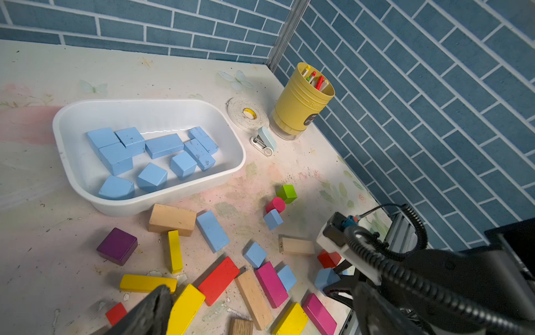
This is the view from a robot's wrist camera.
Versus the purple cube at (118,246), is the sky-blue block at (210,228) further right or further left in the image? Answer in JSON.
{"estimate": "right"}
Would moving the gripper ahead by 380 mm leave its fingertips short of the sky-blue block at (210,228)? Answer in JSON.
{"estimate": false}
